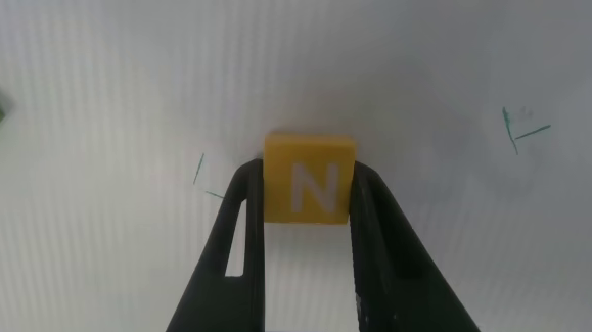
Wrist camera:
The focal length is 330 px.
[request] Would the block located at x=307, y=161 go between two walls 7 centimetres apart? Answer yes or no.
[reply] Yes.
